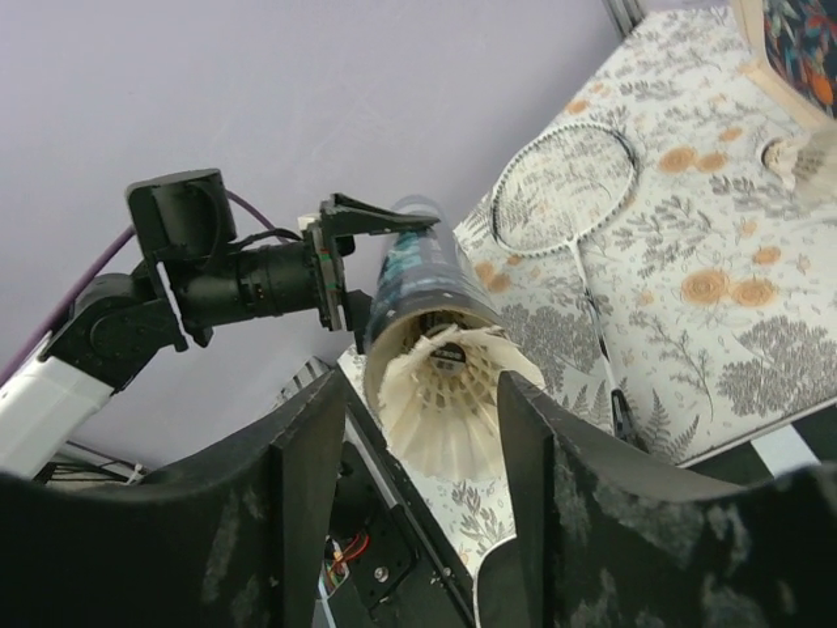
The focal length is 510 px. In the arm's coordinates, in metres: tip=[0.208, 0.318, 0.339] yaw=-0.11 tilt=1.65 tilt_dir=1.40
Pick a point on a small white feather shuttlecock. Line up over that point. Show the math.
Small white feather shuttlecock: pixel (437, 395)
Where the gripper would land: below the image
Error right in the image ≈ -0.032 m
Error up in the image ≈ 0.045 m
Image right, in the arm's axes = (cos(yaw), sin(yaw)) = (cos(-0.11), sin(-0.11)) = (0.994, -0.110)
Image up, in the arm's axes = (-sin(yaw), cos(yaw)) = (0.110, 0.994)
Move = error right × image right + error up × image up = -0.032 × (0.994, -0.110) + 0.045 × (0.110, 0.994) = (-0.027, 0.048) m
Goal = tip + move = (0.208, 0.318) + (-0.027, 0.048) = (0.181, 0.366) m
Distance to move = √((-0.027)² + 0.048²) = 0.055 m
Lined up before the move (within 0.02 m)? 0.055 ≥ 0.02, so no
